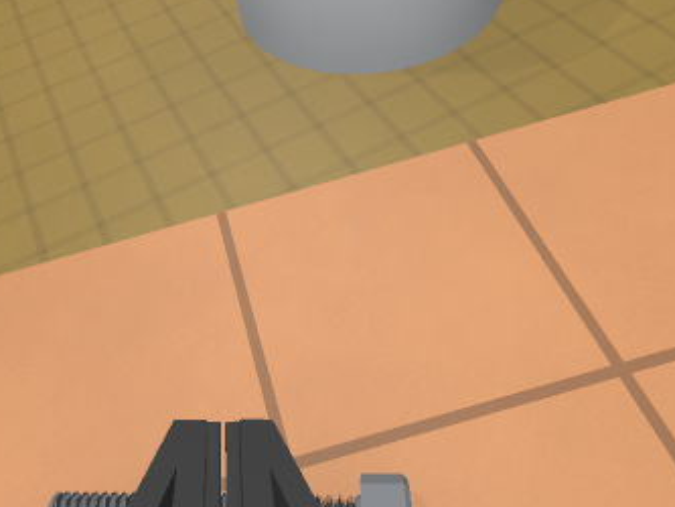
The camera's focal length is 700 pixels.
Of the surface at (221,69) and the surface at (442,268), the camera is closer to the surface at (442,268).
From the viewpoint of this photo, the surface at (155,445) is 12.8 centimeters away.
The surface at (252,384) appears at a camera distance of 13.4 centimeters.
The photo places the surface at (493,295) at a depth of 14.2 centimeters.
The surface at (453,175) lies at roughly 16.0 centimeters from the camera.
